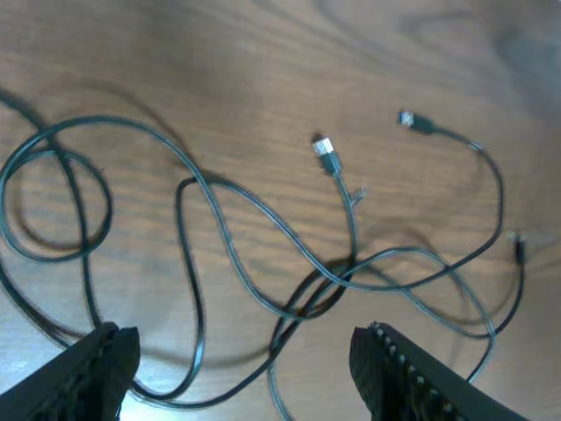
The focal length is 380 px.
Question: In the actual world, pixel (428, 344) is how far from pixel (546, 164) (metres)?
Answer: about 0.277m

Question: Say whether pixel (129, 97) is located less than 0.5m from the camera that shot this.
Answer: yes

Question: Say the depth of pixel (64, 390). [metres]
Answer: about 0.062m

